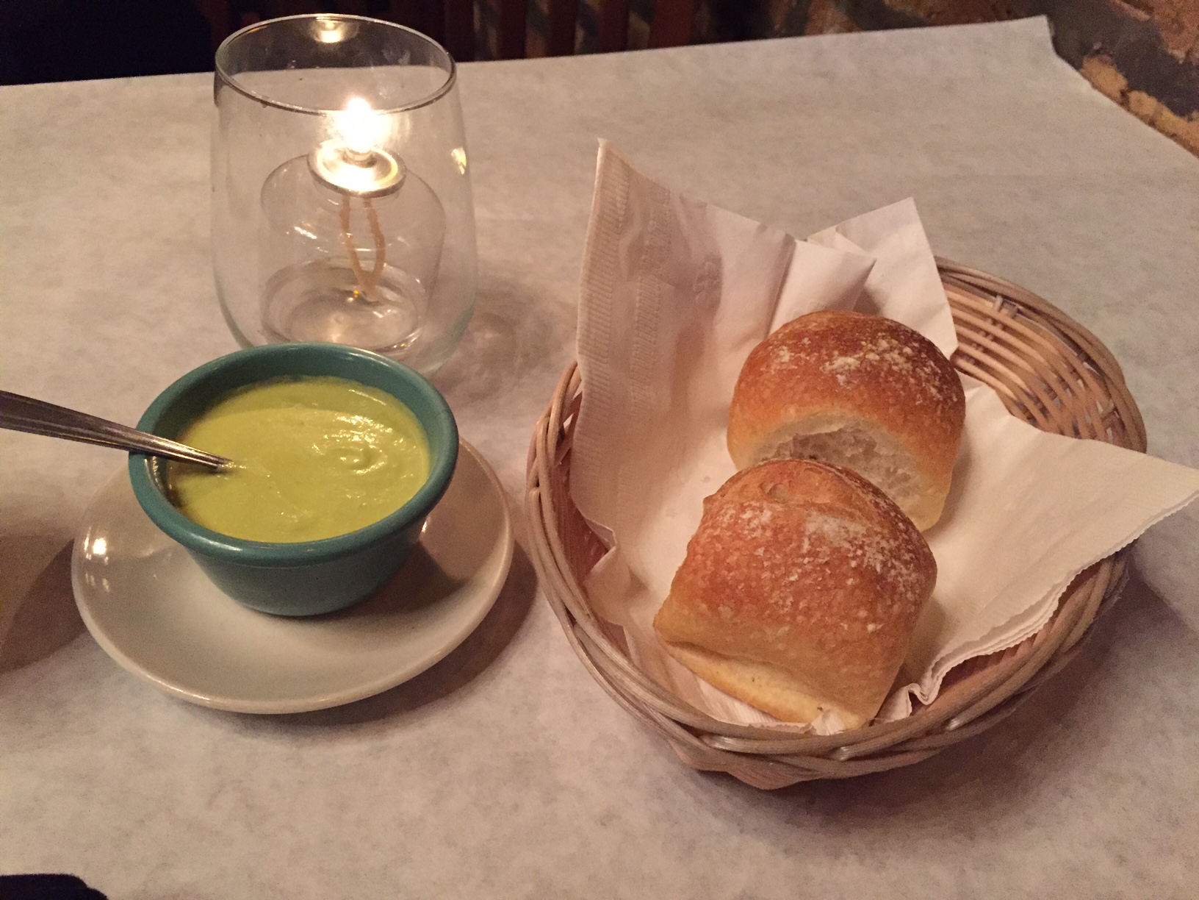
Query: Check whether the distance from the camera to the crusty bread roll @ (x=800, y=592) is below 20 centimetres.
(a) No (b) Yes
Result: (a) No
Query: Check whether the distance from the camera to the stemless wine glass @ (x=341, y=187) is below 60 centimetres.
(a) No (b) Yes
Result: (b) Yes
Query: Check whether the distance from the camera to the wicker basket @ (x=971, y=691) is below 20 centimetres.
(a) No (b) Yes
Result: (a) No
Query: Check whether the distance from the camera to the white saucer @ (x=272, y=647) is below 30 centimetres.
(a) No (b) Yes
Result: (a) No
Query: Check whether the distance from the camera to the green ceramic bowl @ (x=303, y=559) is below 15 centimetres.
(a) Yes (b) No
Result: (b) No
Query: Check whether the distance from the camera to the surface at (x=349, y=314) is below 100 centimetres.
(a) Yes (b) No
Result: (a) Yes
